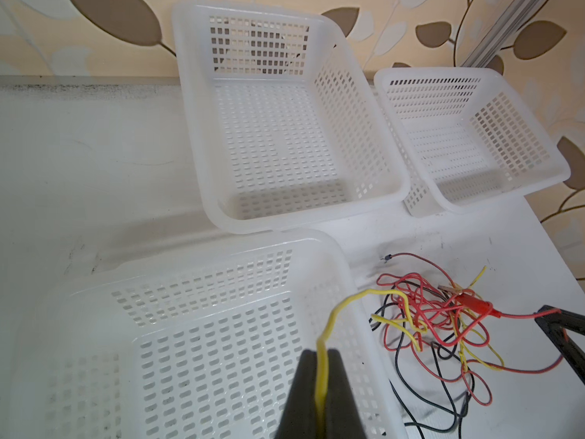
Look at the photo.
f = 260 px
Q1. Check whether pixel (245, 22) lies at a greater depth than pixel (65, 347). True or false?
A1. true

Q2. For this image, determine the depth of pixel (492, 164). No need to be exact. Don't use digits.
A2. fifty-three centimetres

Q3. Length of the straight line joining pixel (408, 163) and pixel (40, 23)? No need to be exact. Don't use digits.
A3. fifty-three centimetres

